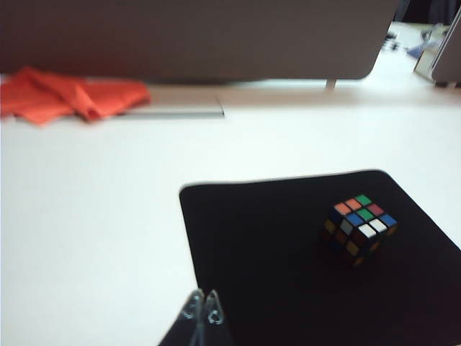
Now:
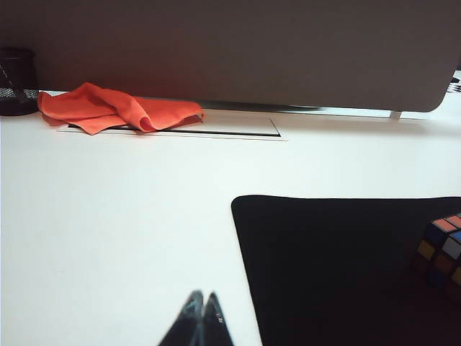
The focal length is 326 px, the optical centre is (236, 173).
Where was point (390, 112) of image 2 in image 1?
[326, 81]
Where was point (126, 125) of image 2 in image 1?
[73, 111]
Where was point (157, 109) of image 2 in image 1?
[102, 93]
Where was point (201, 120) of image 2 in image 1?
[148, 101]
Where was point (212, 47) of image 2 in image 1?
[153, 26]
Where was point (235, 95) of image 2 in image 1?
[180, 72]
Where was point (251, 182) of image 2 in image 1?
[196, 169]
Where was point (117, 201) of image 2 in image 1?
[73, 198]
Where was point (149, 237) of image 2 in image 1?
[106, 232]
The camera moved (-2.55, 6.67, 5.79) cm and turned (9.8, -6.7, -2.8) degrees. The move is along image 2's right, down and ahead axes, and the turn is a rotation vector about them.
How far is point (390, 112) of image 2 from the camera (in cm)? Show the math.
Match in image 1: (326, 81)
Lens distortion: small
Without the rotation = (326, 81) rotated by (-9.8, 6.7, 2.8) degrees = (368, 142)
Shift in y = 142 - 112 = 30 px
Pixels from centre = 142 - 173 = -31 px
Depth = (focal length × move down - pixels from centre × move ahead) / shift = (326 × 6.67 - (-31) × 5.79) / 30 = (2174.42 - (-179.49)) / 30 = 2353.91 / 30 = 78.5 cm
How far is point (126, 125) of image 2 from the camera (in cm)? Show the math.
Match in image 1: (73, 111)
Lens distortion: small
Without the rotation = (73, 111) rotated by (-9.8, 6.7, 2.8) degrees = (122, 163)
Shift in y = 163 - 125 = 38 px
Pixels from centre = 163 - 173 = -10 px
Depth = (focal length × move down - pixels from centre × move ahead) / shift = (326 × 6.67 - (-10) × 5.79) / 38 = (2174.42 - (-57.9)) / 38 = 2232.32 / 38 = 58.7 cm
